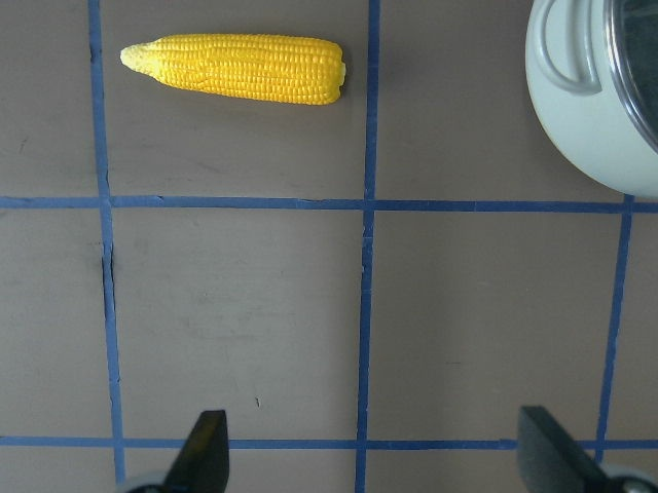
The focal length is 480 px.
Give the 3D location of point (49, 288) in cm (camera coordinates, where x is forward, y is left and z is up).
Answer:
(44.1, 26.4, -4.0)

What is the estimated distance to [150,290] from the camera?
0.44 m

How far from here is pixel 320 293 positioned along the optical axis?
1.463 feet

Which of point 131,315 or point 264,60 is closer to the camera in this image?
point 264,60

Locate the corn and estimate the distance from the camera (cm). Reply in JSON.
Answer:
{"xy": [235, 68], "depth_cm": 37.3}

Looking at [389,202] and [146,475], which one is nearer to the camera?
[389,202]

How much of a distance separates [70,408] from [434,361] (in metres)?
0.36

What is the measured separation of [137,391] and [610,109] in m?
0.46

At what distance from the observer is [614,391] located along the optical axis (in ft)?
1.53

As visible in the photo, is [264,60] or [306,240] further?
[306,240]

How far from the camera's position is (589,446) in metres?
0.47

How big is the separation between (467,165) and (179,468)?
14.75 inches

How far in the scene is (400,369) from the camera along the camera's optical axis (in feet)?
1.51

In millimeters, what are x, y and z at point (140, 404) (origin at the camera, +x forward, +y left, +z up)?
(462, 188, -154)

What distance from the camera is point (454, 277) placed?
44.5cm

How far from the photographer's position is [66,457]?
470 millimetres

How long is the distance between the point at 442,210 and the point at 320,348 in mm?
174

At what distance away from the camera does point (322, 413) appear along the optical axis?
0.47 m
